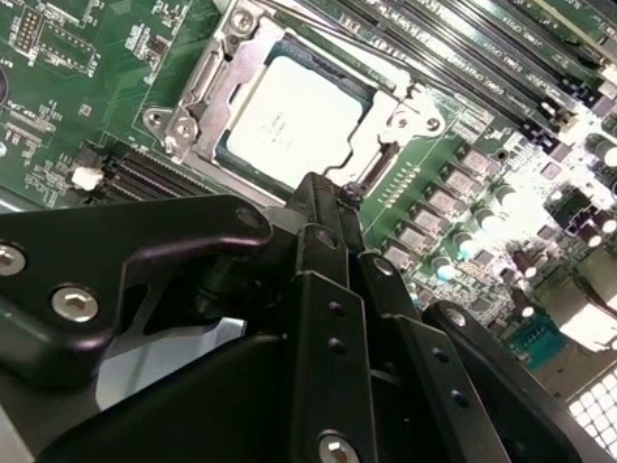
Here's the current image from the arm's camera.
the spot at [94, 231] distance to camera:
0.083 metres.
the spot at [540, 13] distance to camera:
0.184 metres.
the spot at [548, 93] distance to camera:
0.195 metres.
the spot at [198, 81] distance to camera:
0.190 metres.
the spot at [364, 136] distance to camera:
0.199 metres.
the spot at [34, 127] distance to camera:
0.204 metres.
